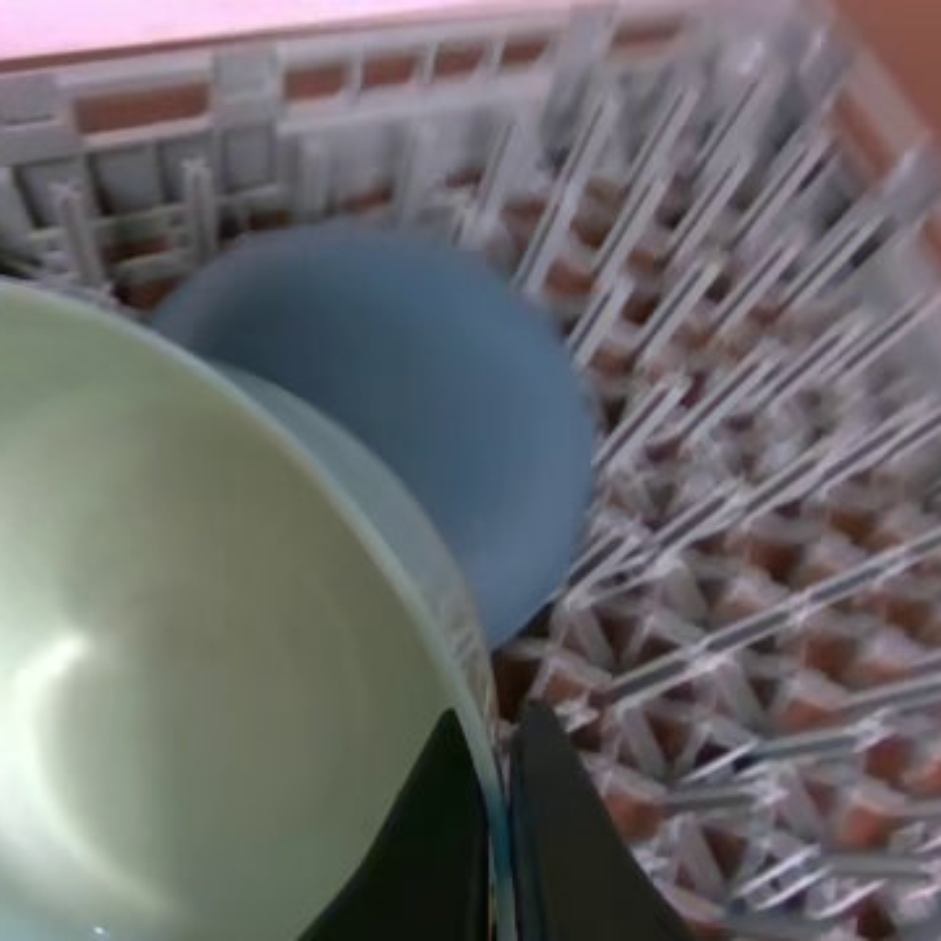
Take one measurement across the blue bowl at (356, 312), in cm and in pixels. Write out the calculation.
Real span ≈ 17.4 cm
Edges: (259, 236), (579, 536)
Span in pixels = √((579 - 259)² + (536 - 236)²) = 439 px
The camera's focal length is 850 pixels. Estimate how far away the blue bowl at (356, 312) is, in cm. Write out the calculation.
Distance = focal length · real span / span in pixels = 850 · 17.4 / 439 = 33.7 cm
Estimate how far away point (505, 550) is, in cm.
31.0
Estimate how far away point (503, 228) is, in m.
0.485
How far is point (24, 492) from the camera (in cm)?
13.5
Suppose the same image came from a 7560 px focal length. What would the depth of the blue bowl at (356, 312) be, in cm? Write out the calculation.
Distance = focal length · real span / span in pixels = 7560 · 17.4 / 439 = 299.6 cm
